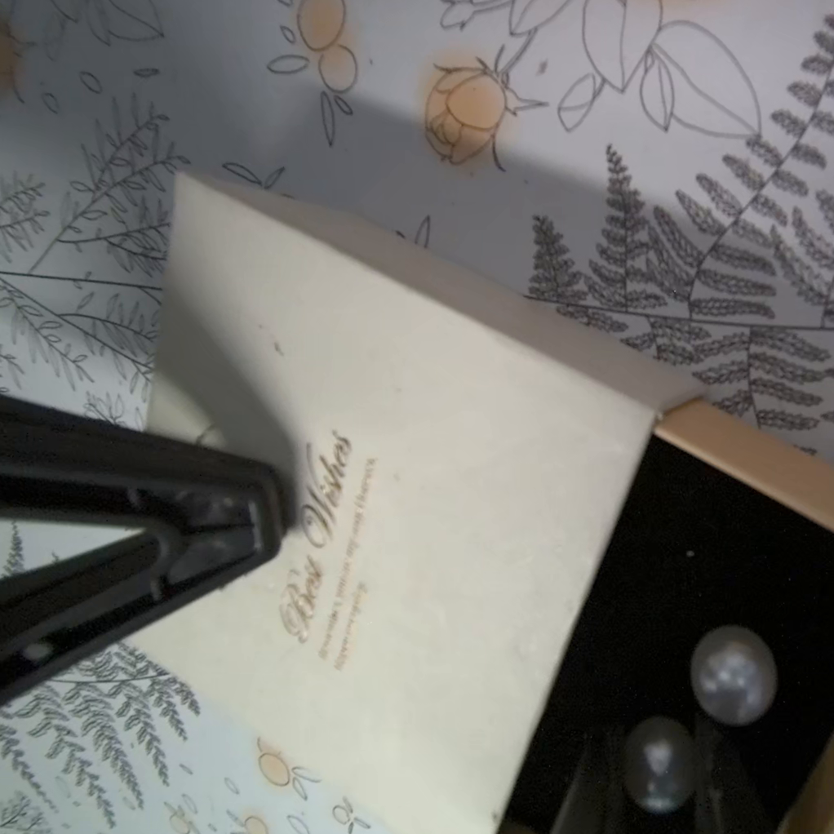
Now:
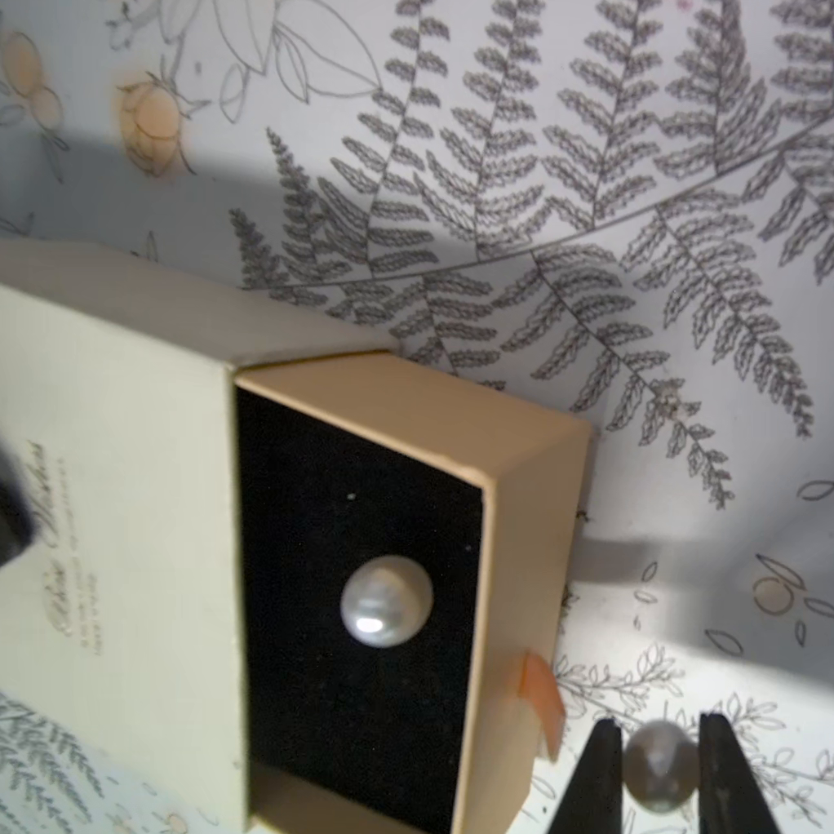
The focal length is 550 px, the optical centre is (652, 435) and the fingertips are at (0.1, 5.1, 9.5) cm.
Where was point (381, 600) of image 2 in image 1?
[739, 678]
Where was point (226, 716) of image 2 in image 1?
[497, 766]
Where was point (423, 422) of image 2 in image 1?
out of view
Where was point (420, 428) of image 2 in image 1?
out of view
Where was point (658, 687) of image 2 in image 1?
out of view
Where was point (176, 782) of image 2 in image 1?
[406, 823]
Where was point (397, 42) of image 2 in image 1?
[792, 95]
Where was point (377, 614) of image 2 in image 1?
[733, 692]
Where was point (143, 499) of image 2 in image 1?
[473, 524]
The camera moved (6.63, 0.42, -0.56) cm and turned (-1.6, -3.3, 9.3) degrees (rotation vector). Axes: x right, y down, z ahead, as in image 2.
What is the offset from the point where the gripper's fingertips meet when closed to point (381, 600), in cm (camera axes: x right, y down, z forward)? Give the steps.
In image 1: (739, 678)
Lens distortion: small
Without the rotation = (739, 678) rotated by (1.6, 3.3, -9.3) degrees = (808, 643)
Parallax in x = 808 - 381 = 427 px
Pixels from centre = 808 - 652 = 156 px
Depth = (focal length · move right - pixels from centre · move ahead) / parallax = (550 · 6.63 - 156 · (-0.56)) / 427 = (3646.5 - (-87.36)) / 427 = 3733.86 / 427 = 8.7 cm
Right of the camera = (x - centre x) · depth / focal length = (381 - 652) · 8.7 / 550 = -4.3 cm
Down from the camera = (y - centre y) · depth / focal length = (600 - 435) · 8.7 / 550 = 2.6 cm
Offset = (right, down, depth) - fingertips = (-4.3, 2.6, 8.7) - (0.1, 5.1, 9.5) = (-4.4, -2.5, -0.8) cm
Between the fingers? no
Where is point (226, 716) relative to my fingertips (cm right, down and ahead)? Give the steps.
In image 1: (497, 766)
Lens distortion: small
Without the rotation = (497, 766) rotated by (1.6, 3.3, -9.3) degrees = (585, 759)
Parallax in x = 585 - 226 = 359 px
Pixels from centre = 585 - 652 = -67 px
Depth = (focal length · move right - pixels from centre · move ahead) / parallax = (550 · 6.63 - (-67) · (-0.56)) / 359 = (3646.5 - 37.52) / 359 = 3608.98 / 359 = 10.1 cm
Right of the camera ≈ -7.9 cm
Down from the camera ≈ 4.8 cm
Offset = (right, down, depth) - fingertips = (-7.9, 4.8, 10.1) - (0.1, 5.1, 9.5) = (-8.0, -0.3, 0.6) cm
Between the fingers? no
